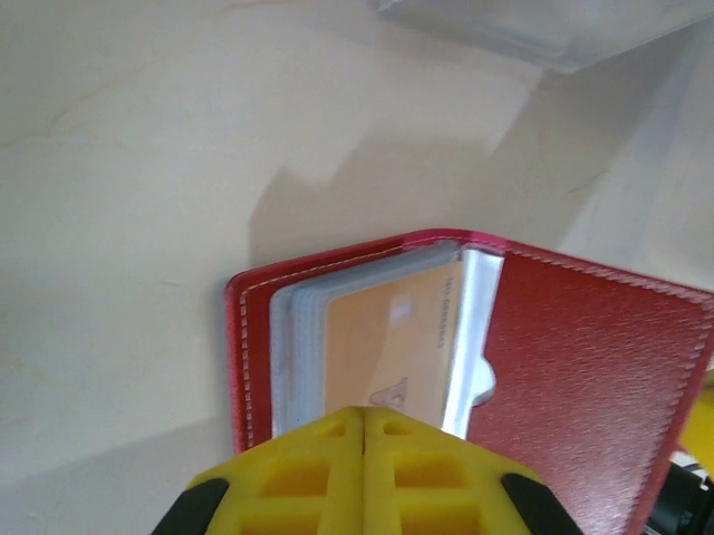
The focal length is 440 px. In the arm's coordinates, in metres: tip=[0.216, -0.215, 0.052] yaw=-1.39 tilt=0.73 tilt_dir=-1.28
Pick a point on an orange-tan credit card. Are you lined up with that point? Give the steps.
Orange-tan credit card: pixel (389, 340)
Spot straight below the gripper: (308, 385)
Gap right in the image ~ 0.027 m
Gap up in the image ~ 0.003 m
Image right, in the arm's axes = (cos(yaw), sin(yaw)) = (cos(-1.39), sin(-1.39)) = (0.180, -0.984)
Image up, in the arm's axes = (-sin(yaw), cos(yaw)) = (0.984, 0.180)
Move = gap right * image right + gap up * image up = 0.027 * (0.180, -0.984) + 0.003 * (0.984, 0.180) = (0.008, -0.026) m
Target = tip + move = (0.216, -0.215) + (0.008, -0.026) = (0.224, -0.241) m
Length of the move = sqrt(0.008**2 + (-0.026)**2) = 0.027 m
Lined up (within 0.02 m)? 0.027 >= 0.02, so no
